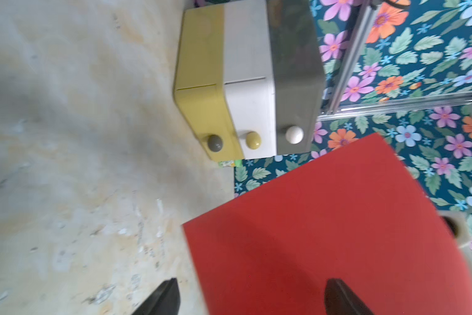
Query: how far is the square paper located at (339, 242) away from the gripper tips
No need to be exact.
Result: Around 5 cm to the square paper located at (339, 242).
